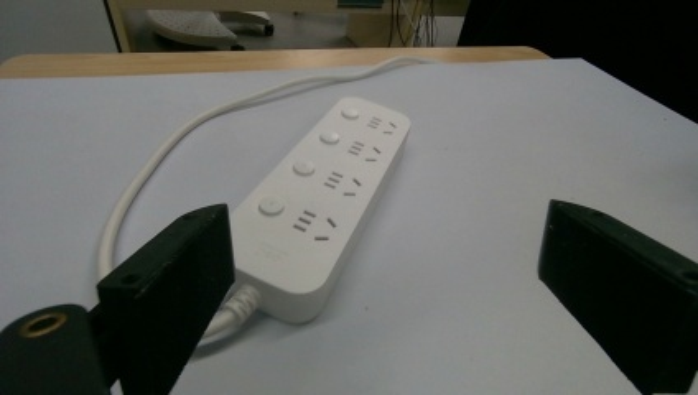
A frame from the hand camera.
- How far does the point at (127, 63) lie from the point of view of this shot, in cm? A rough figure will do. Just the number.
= 39
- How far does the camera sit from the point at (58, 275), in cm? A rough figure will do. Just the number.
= 19
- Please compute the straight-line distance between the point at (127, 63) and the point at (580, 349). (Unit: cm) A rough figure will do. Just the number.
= 49
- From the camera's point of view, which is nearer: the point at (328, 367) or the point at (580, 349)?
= point at (328, 367)
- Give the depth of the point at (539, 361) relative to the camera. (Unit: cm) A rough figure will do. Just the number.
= 21
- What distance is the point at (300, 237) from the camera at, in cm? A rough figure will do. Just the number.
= 20
